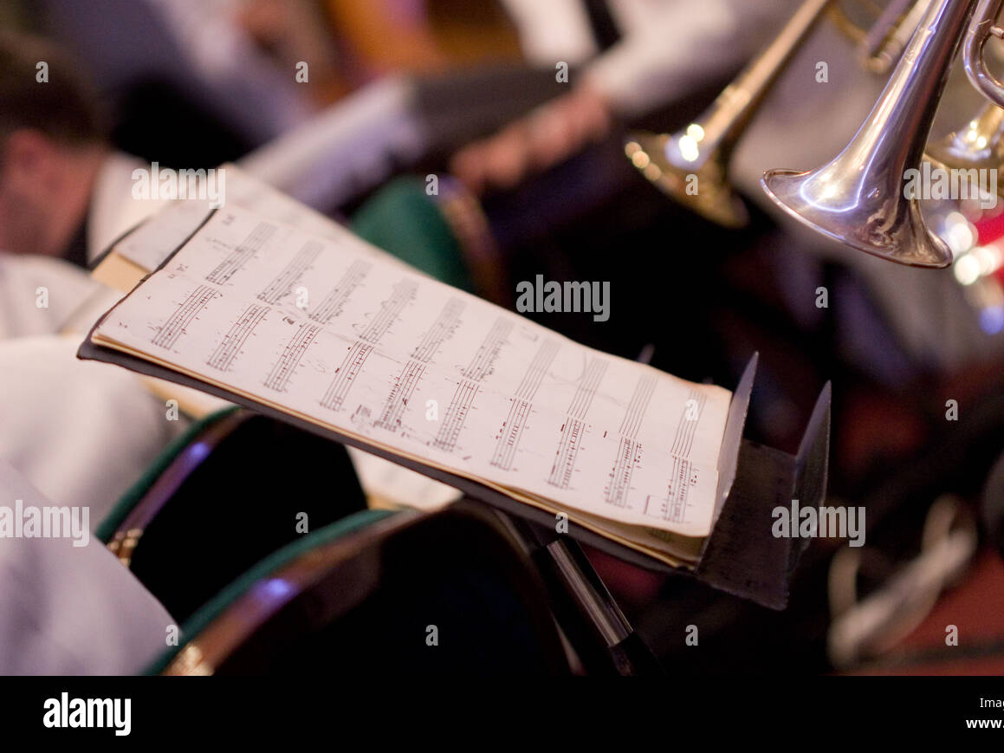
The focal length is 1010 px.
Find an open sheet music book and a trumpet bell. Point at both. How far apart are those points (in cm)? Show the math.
Open sheet music book: pixel (423, 373), depth ≈ 52.5 cm
Trumpet bell: pixel (858, 213), depth ≈ 61.4 cm
Difference in the image plane ≈ 27.0 cm
Depth difference = 61.4 - 52.5 = 8.9 cm
Total distance = √(difference in the image plane² + depth difference²) = √(27.0² + 8.9²) = 28.4 cm
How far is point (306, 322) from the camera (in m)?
0.53
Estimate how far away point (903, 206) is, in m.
0.62
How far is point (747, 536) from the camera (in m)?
0.52
